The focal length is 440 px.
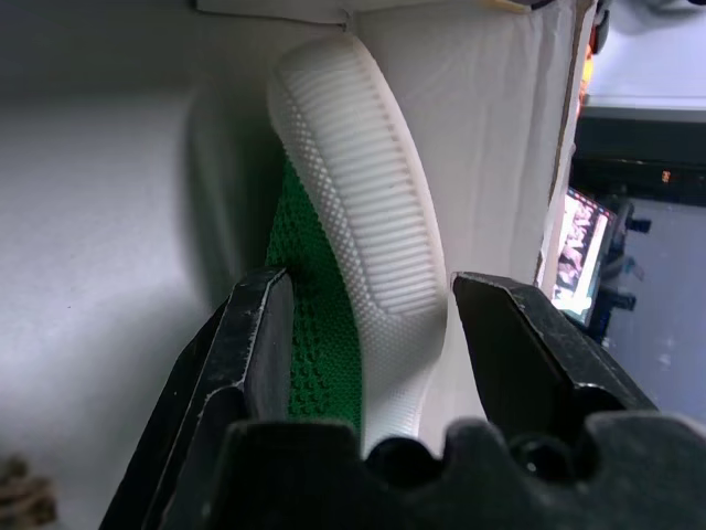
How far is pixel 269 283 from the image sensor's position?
88mm

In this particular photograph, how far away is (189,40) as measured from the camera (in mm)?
88

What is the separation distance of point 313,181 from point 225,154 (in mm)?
30

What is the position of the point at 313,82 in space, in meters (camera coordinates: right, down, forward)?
(-0.006, -0.034, 0.081)

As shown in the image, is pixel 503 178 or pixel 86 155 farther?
pixel 503 178

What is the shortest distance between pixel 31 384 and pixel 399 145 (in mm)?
79

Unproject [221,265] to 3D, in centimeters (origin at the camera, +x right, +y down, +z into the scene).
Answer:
(-3.1, 0.0, 10.6)

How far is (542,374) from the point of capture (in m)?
0.067

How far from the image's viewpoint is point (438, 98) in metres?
0.108

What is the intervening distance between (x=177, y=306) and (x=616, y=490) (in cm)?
8.6

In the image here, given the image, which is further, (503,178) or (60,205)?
(503,178)

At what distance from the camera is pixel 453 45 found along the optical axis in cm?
10.2

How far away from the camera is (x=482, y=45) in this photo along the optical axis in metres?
0.099

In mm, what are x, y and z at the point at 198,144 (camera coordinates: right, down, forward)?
(-33, -26, 95)

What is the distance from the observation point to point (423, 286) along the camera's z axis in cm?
8.7

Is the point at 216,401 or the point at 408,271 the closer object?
the point at 216,401

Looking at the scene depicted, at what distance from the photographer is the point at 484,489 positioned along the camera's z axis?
51 mm

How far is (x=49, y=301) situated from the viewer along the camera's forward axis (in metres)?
0.077

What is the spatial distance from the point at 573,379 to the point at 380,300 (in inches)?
1.49
